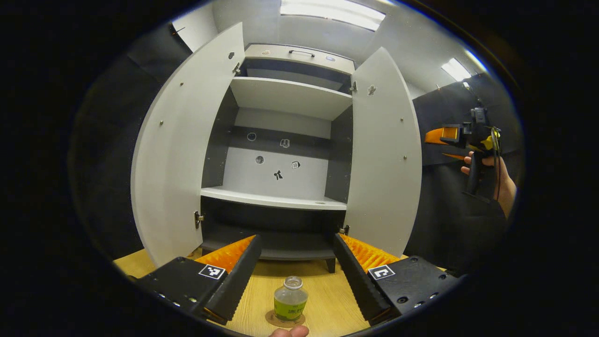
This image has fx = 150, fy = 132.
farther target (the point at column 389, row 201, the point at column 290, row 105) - the point at column 290, row 105
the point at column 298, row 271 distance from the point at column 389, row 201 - 43.9 centimetres
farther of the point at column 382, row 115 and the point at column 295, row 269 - the point at column 295, row 269
